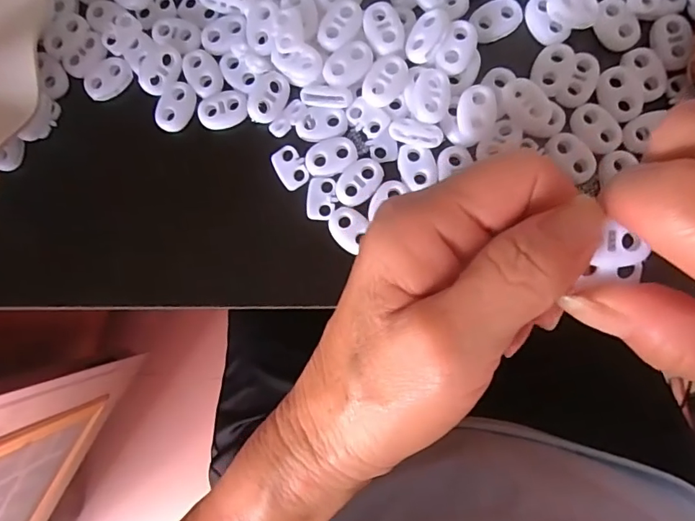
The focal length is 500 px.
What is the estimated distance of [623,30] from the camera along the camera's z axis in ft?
0.697

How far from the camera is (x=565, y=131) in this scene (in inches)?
8.41

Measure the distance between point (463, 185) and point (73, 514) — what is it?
43.54 inches

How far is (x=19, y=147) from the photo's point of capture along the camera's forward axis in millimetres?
221

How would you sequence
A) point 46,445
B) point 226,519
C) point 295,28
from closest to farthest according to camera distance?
point 226,519 → point 295,28 → point 46,445

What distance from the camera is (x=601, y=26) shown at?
8.43 inches

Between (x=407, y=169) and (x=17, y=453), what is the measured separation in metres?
0.692

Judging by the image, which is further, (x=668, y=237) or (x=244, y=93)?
(x=244, y=93)

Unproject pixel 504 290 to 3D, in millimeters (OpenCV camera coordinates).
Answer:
(39, 8, 127)

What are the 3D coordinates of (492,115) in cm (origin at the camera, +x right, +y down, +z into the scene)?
(5.9, -5.9, 20.6)

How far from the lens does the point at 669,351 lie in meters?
0.138

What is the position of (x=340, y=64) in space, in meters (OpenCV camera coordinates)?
(-0.003, -0.082, 0.209)

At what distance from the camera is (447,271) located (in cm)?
13.9

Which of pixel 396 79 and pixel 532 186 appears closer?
pixel 532 186

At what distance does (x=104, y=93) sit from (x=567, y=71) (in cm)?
20.2

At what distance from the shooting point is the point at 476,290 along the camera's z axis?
128mm

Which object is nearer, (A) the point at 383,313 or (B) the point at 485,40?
(A) the point at 383,313

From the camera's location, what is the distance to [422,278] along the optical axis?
0.452 ft

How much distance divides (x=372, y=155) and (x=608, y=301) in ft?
0.368

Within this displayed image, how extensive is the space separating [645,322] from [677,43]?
13.9 cm

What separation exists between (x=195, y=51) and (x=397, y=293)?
0.155 metres

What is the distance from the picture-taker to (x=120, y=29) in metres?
0.220

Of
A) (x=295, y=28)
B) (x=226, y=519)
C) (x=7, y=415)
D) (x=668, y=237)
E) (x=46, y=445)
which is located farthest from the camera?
(x=46, y=445)
